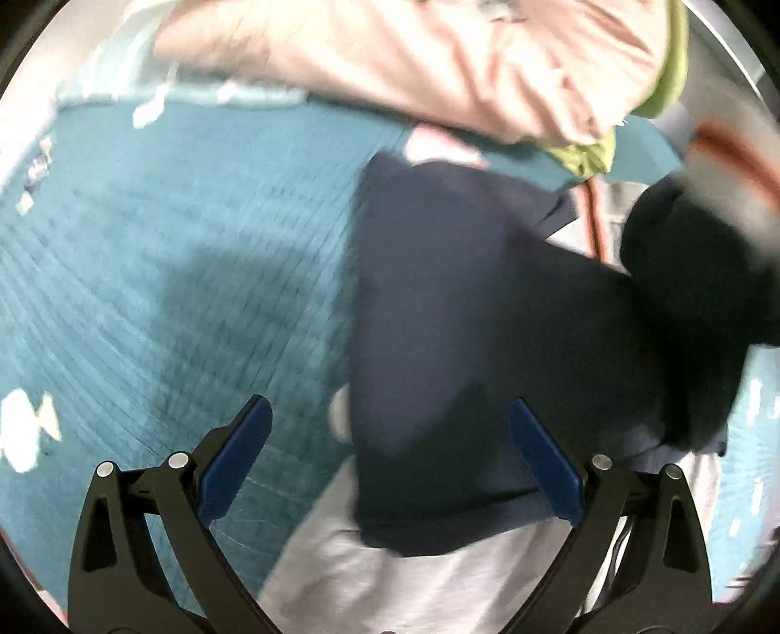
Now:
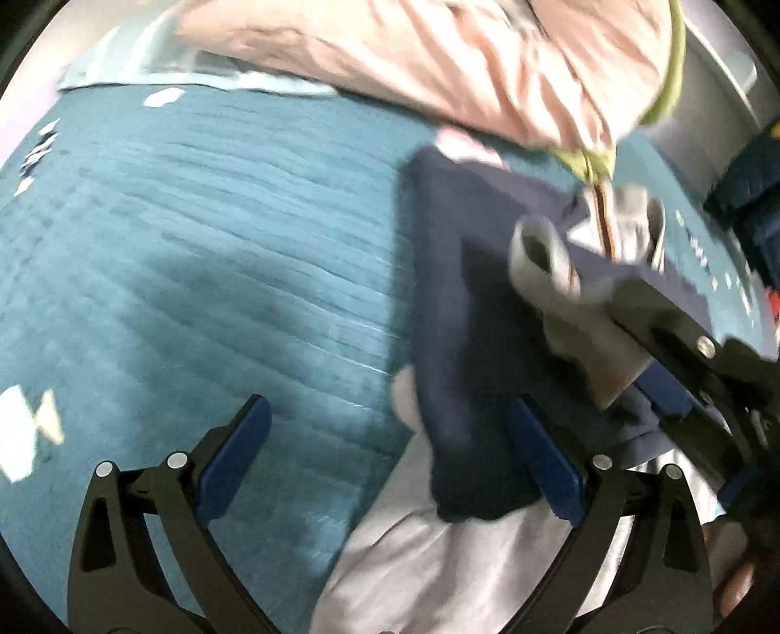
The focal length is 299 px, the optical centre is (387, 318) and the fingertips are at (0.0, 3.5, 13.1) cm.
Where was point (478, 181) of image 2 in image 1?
[440, 182]
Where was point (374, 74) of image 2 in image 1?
[337, 77]
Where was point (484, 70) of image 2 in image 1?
[449, 63]
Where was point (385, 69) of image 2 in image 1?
[348, 71]
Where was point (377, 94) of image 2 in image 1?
[343, 98]
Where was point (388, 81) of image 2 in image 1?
[352, 83]
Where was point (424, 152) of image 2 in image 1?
[378, 155]
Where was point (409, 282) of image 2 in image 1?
[356, 297]
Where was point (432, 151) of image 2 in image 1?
[392, 153]
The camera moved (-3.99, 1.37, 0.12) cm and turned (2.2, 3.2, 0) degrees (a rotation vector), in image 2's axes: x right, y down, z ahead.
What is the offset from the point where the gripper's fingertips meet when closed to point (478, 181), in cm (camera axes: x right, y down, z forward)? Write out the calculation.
Same point in image 1: (440, 182)
Lens distortion: too large to triangulate
Depth by eye: about 18.1 cm
Right of the camera: about 6.2 cm
Down from the camera: about -9.3 cm
Offset = (right, down, depth) - fingertips = (6.2, -9.3, 18.1) - (0.0, 3.5, 13.1) = (6.2, -12.8, 5.0) cm
Between the fingers? no
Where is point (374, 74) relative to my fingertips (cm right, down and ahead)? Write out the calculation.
Same point in image 1: (337, 77)
Lens distortion: too large to triangulate
Depth by eye: about 19.1 cm
Right of the camera: about -1.1 cm
Down from the camera: about -20.7 cm
Offset = (right, down, depth) - fingertips = (-1.1, -20.7, 19.1) - (0.0, 3.5, 13.1) = (-1.1, -24.2, 6.0) cm
Between the fingers? no
